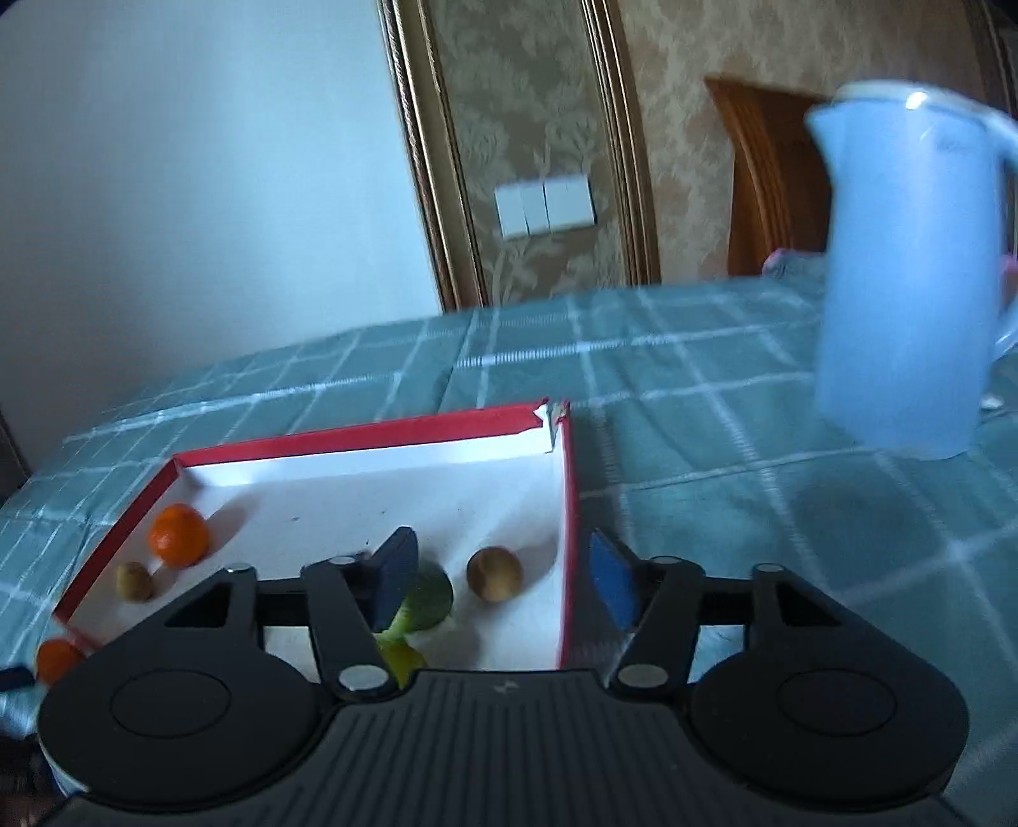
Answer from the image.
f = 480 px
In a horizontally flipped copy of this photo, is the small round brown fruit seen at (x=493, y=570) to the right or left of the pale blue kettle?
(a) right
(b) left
a
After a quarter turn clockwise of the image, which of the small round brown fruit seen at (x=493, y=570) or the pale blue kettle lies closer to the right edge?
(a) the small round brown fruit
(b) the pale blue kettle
b
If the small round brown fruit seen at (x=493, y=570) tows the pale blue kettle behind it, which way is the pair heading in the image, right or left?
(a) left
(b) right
a
